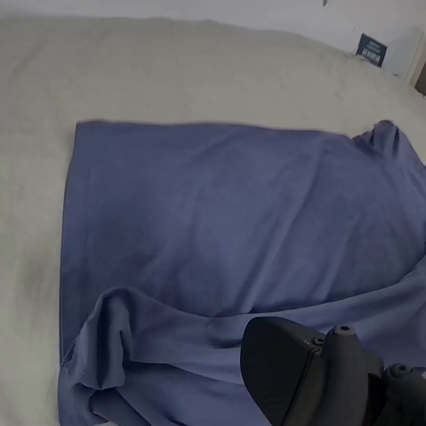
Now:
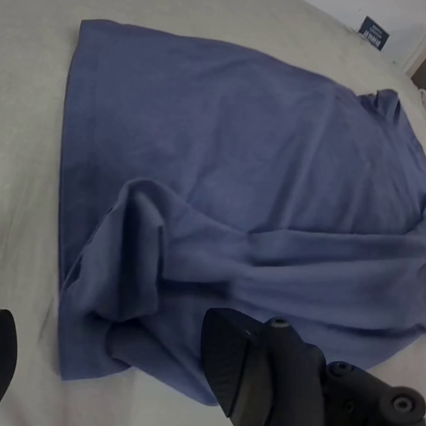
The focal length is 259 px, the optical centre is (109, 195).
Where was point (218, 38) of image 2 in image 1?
[204, 118]
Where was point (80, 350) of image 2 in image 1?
[74, 406]
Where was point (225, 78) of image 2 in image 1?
[206, 166]
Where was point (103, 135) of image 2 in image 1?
[93, 242]
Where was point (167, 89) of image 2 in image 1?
[149, 190]
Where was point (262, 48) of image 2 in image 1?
[248, 117]
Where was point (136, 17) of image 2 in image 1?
[127, 109]
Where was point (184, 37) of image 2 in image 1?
[170, 126]
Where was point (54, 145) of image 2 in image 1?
[55, 253]
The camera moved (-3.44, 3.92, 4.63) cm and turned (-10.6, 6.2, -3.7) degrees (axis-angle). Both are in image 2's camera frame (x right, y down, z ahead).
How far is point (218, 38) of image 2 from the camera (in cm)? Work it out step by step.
Same point in image 1: (204, 118)
Lens distortion: too large to triangulate
Depth by eye ≈ 26.4 cm
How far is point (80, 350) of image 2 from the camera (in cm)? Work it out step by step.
Same point in image 1: (74, 406)
Lens distortion: too large to triangulate
Depth by eye ≈ 11.3 cm
